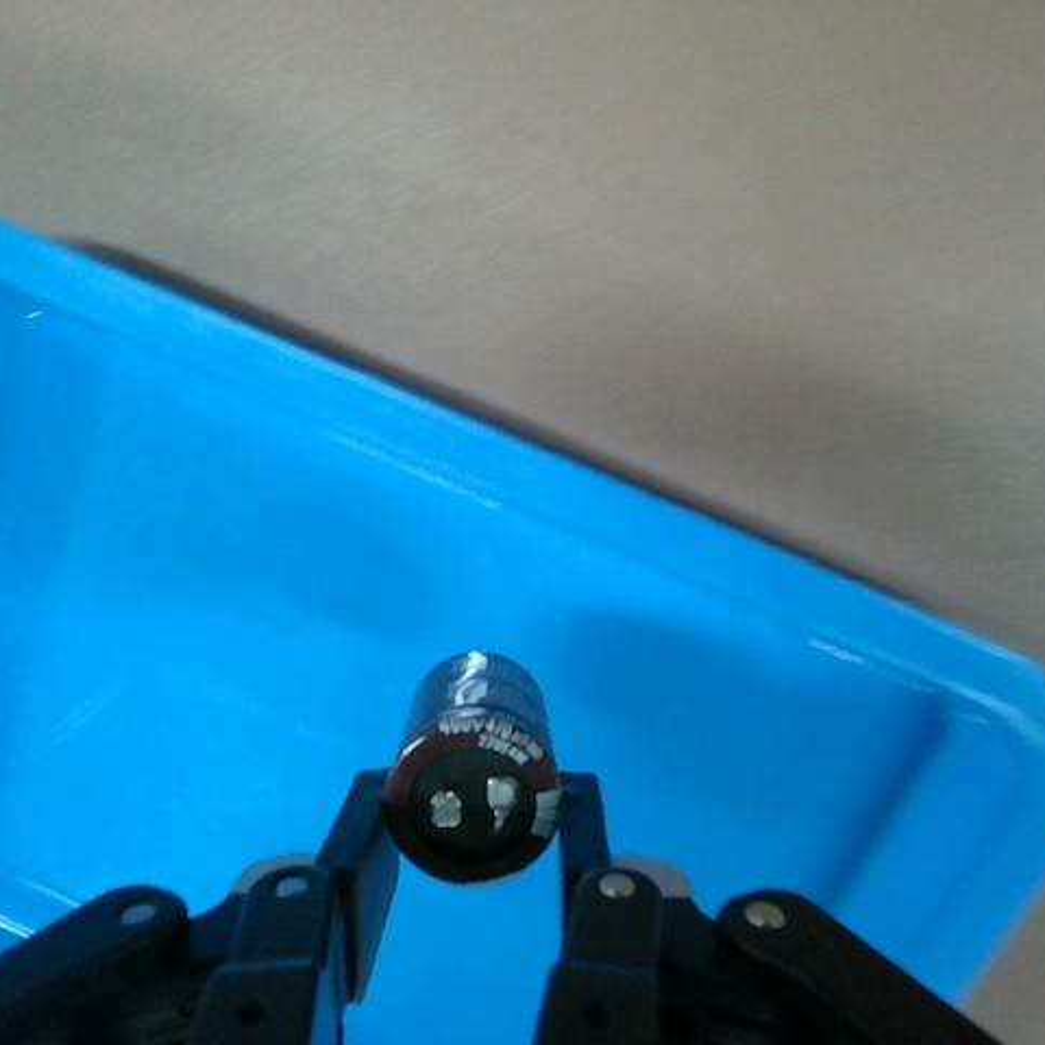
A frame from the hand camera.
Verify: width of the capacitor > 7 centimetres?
no
